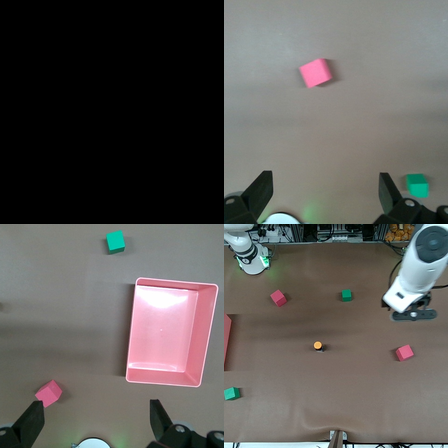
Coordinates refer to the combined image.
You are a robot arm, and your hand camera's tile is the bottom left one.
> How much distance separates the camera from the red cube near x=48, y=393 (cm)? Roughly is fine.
62 cm
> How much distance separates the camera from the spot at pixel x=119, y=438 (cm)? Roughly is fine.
73 cm
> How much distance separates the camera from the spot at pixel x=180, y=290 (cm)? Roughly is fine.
62 cm
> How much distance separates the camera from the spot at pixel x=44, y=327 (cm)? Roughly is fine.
65 cm
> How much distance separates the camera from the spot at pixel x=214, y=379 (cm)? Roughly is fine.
68 cm
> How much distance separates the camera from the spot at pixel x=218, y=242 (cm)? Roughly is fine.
59 cm
